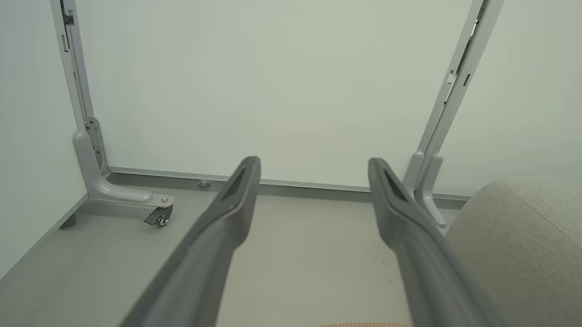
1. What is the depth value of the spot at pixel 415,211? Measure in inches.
Its depth is about 3.1 in.
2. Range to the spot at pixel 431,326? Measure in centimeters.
I'd say 5.8 cm.
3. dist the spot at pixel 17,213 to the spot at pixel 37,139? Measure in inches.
About 5.6 in apart.
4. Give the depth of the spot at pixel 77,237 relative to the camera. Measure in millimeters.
The camera is 699 mm from the spot at pixel 77,237.
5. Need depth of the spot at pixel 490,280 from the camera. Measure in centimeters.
52.1 cm from the camera.
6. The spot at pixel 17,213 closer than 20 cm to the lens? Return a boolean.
False
